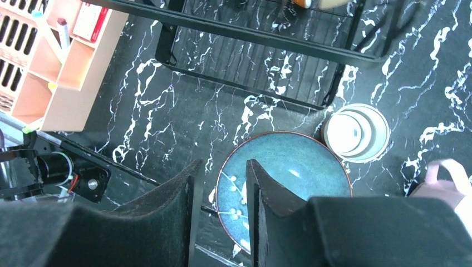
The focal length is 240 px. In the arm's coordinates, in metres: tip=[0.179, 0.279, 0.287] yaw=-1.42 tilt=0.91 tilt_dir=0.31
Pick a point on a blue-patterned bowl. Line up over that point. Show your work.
Blue-patterned bowl: at (300, 163)
Going straight down, the gripper lands at: (259, 150)
Error right in the picture ~ 0.066 m
Error up in the picture ~ -0.022 m
Picture right, in the arm's axes = (cos(yaw), sin(yaw)) = (cos(-1.42), sin(-1.42)) = (0.150, -0.989)
Picture up, in the arm's axes = (-sin(yaw), cos(yaw)) = (0.989, 0.150)
Move = error right * picture right + error up * picture up = 0.066 * (0.150, -0.989) + (-0.022) * (0.989, 0.150) = (-0.012, -0.069) m
Target = tip + move = (0.179, 0.279) + (-0.012, -0.069) = (0.167, 0.210) m
Length of the move = sqrt((-0.012)**2 + (-0.069)**2) = 0.070 m
Lined up before moving (within 0.02 m)? 0.070 >= 0.02, so no
